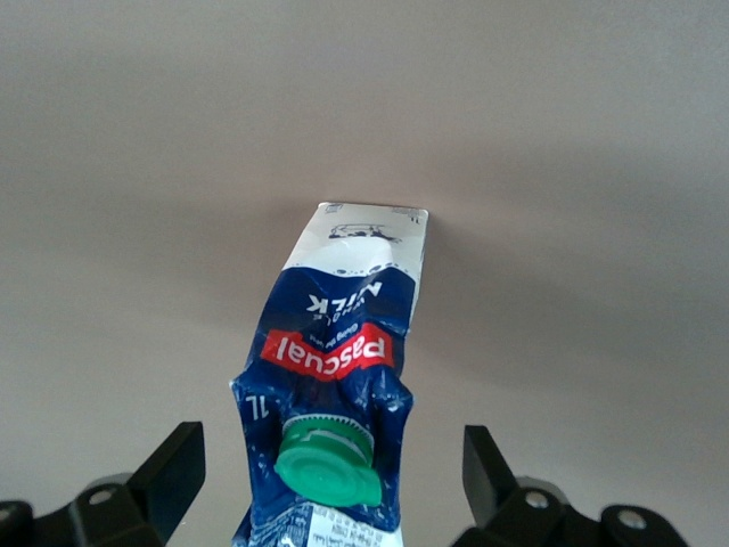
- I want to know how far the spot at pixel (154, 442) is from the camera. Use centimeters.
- Roughly 43 cm from the viewpoint.
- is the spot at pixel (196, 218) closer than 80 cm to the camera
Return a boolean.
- True
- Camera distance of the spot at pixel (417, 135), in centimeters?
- Close to 27 cm.
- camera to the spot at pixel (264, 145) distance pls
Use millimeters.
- I'd estimate 287 mm.
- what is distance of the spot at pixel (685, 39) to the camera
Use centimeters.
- About 23 cm.
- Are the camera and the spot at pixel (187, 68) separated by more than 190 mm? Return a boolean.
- True
